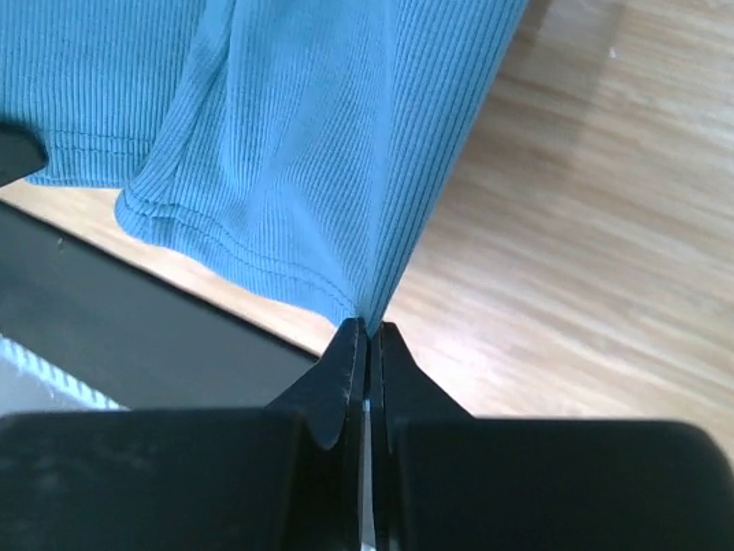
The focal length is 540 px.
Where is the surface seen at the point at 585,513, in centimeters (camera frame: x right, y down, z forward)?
(1.3, 1.4, 3.1)

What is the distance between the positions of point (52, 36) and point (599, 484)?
19.5 cm

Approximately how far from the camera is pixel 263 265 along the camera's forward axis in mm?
183

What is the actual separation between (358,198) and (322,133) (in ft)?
0.072

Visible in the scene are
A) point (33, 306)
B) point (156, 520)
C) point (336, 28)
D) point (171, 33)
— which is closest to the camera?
point (156, 520)

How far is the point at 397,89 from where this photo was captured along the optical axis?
0.410 ft

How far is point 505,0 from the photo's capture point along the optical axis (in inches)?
4.65

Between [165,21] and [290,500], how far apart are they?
171 millimetres

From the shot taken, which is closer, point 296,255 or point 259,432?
point 259,432

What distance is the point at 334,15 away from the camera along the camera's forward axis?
147 mm

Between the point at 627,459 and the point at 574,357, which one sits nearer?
the point at 627,459

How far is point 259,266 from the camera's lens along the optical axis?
184mm

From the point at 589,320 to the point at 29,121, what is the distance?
192 mm

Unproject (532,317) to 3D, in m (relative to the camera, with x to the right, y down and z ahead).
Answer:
(0.056, 0.014, 0.181)

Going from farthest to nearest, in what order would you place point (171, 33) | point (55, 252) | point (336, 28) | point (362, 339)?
1. point (55, 252)
2. point (171, 33)
3. point (336, 28)
4. point (362, 339)

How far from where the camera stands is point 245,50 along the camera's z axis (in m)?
0.160

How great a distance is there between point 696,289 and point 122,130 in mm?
187

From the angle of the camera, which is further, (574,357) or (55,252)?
(55,252)

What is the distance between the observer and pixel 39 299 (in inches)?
12.25

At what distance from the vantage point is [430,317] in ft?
0.658

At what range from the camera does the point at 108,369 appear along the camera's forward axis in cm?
31.4

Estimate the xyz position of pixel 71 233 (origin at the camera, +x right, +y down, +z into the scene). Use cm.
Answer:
(-14.8, -2.1, 27.0)

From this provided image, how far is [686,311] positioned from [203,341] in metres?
0.207
